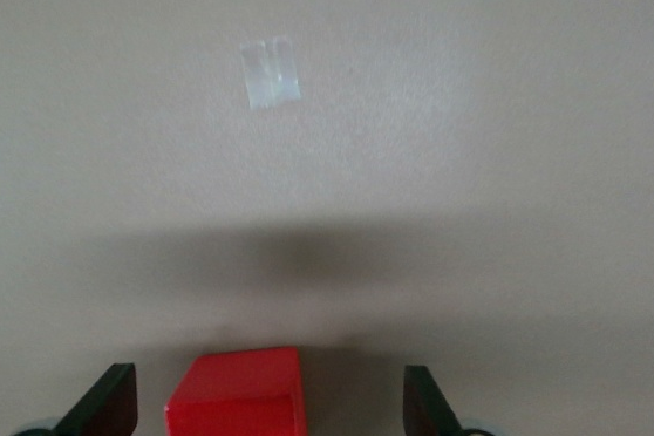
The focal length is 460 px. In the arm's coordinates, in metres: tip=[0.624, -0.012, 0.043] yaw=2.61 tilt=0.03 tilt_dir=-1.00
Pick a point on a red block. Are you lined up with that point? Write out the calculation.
Red block: at (234, 410)
Spot straight below the gripper: (281, 329)
Offset right in the image ≈ -0.014 m
Offset up in the image ≈ -0.015 m
Image right, in the arm's axes = (cos(yaw), sin(yaw)) = (cos(2.61), sin(2.61)) = (-0.862, 0.507)
Image up, in the arm's axes = (-sin(yaw), cos(yaw)) = (-0.507, -0.862)
Move = offset right · image right + offset up · image up = -0.014 · (-0.862, 0.507) + (-0.015) · (-0.507, -0.862) = (0.020, 0.006) m
Target = tip + move = (0.624, -0.012) + (0.020, 0.006) = (0.644, -0.006) m
Length of the move = √(0.020² + 0.006²) = 0.021 m
Lined up (within 0.02 m)? 0.021 ≥ 0.02, so no
